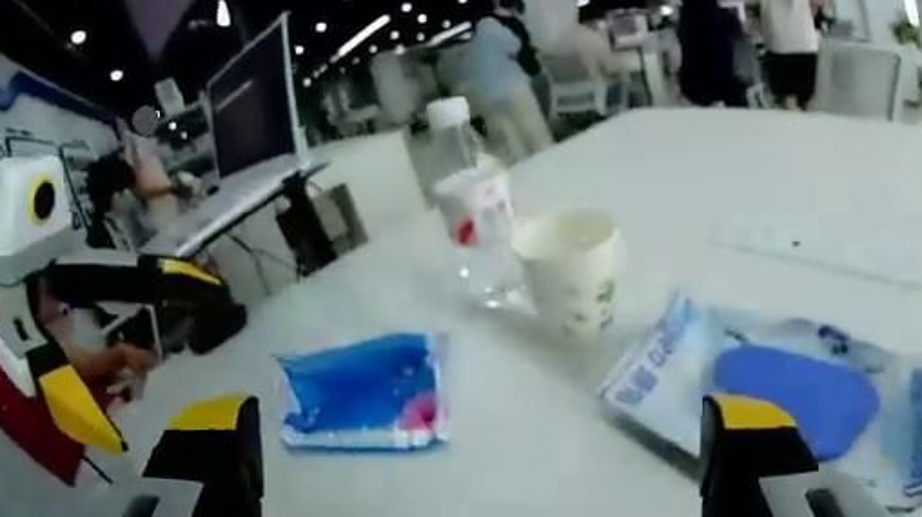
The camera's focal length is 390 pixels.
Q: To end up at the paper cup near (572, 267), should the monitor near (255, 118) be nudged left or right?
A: right
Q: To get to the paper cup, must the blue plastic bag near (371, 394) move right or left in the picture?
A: right
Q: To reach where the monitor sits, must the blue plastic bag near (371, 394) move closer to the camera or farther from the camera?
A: farther
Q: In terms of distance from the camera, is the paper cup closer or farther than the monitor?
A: closer
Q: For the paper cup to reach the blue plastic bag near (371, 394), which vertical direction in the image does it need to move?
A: down
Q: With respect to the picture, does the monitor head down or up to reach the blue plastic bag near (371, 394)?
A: down
